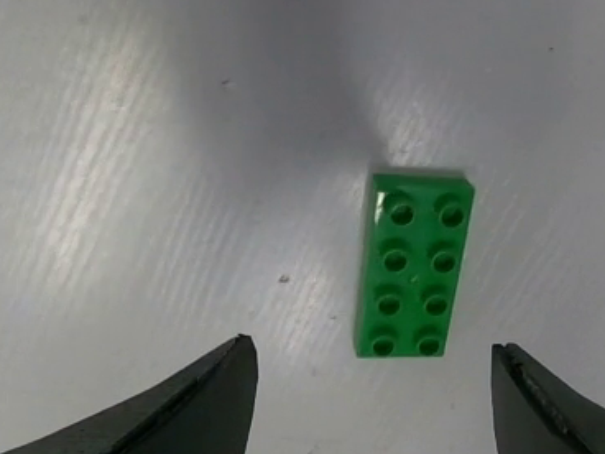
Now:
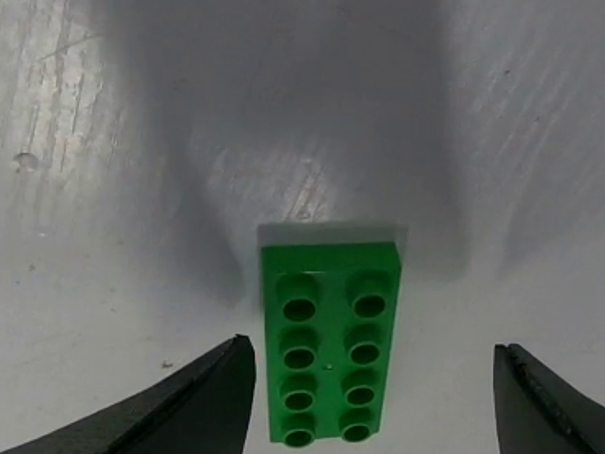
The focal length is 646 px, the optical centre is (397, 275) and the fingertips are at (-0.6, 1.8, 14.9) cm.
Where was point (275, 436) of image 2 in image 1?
[362, 348]
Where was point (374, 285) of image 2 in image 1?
[454, 202]
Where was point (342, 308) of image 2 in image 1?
[429, 223]
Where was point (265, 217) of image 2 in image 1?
[378, 149]
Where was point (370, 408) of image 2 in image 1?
[439, 326]
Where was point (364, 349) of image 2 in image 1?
[443, 259]
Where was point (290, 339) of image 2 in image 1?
[389, 243]
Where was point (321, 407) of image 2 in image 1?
[402, 319]
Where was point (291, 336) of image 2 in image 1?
[390, 241]
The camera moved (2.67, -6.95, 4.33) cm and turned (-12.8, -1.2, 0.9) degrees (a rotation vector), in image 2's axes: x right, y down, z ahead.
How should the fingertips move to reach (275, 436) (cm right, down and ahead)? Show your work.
In image 1: (362, 348)
Lens distortion: small
Corrected for the turn = (362, 348) rotated by (12.8, 1.2, -0.9) degrees = (376, 204)
Shift in y = 204 − 436 = -232 px
Pixels from centre = 204 − 275 = -71 px
Depth = (focal length × move down − pixels from centre × move ahead) ÷ shift = (646 × (-6.95) − (-71) × 4.33) ÷ (-232) = (-4489.7 − (-307.43)) ÷ (-232) = -4182.27 ÷ (-232) = 18.0 cm
Right of the camera = (x − centre x) × depth ÷ focal length = (275 − 397) × 18.0 ÷ 646 = -3.4 cm
Down from the camera = (y − centre y) × depth ÷ focal length = (436 − 275) × 18.0 ÷ 646 = 4.5 cm
Offset = (right, down, depth) − fingertips = (-3.4, 4.5, 18.0) − (-0.6, 1.8, 14.9) = (-2.8, 2.7, 3.1) cm
Is that point where the fingertips would close? no
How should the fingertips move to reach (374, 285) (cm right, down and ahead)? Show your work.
In image 1: (454, 202)
Lens distortion: small
Corrected for the turn = (454, 202) rotated by (12.8, 1.2, -0.9) degrees = (469, 48)
Shift in y = 48 − 285 = -237 px
Pixels from centre = 48 − 275 = -227 px
Depth = (focal length × move down − pixels from centre × move ahead) ÷ shift = (646 × (-6.95) − (-227) × 4.33) ÷ (-237) = (-4489.7 − (-982.91)) ÷ (-237) = -3506.79 ÷ (-237) = 14.8 cm
Right of the camera = (x − centre x) × depth ÷ focal length = (374 − 397) × 14.8 ÷ 646 = -0.5 cm
Down from the camera = (y − centre y) × depth ÷ focal length = (285 − 275) × 14.8 ÷ 646 = 0.2 cm
Offset = (right, down, depth) − fingertips = (-0.5, 0.2, 14.8) − (-0.6, 1.8, 14.9) = (0.1, -1.6, -0.1) cm
Is that point where the fingertips would close? maybe
